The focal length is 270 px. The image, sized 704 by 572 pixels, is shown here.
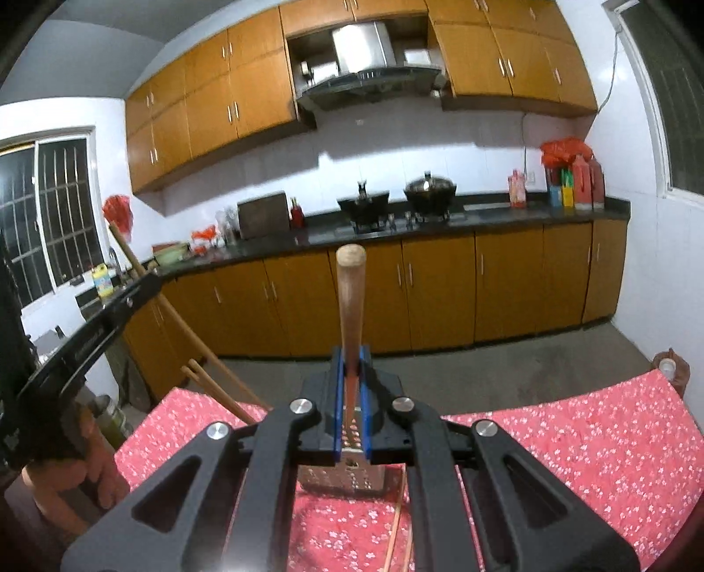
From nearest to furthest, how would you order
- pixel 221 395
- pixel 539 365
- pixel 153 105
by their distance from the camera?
pixel 221 395
pixel 539 365
pixel 153 105

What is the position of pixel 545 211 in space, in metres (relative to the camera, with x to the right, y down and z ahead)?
(1.155, -0.447, 1.259)

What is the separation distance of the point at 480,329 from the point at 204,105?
2.292 m

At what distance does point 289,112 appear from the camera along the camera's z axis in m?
1.313

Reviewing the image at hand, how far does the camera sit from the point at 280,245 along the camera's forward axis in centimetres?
151.6

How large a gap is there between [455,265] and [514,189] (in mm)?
816

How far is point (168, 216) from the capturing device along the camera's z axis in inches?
83.00

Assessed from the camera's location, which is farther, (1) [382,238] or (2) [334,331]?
(2) [334,331]

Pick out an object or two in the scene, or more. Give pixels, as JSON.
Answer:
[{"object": "red flowered cloth", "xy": [572, 440]}]

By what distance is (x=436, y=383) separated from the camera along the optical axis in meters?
1.311

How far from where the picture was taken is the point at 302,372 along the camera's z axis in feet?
5.252

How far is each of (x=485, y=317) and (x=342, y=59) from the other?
1.741m

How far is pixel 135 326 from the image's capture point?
1.221m

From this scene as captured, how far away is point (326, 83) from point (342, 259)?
61.06 inches

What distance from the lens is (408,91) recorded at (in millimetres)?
1369

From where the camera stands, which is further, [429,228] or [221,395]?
[429,228]

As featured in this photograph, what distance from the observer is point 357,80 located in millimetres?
1143

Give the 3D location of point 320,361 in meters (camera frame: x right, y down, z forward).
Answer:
(-0.200, 0.479, 1.693)
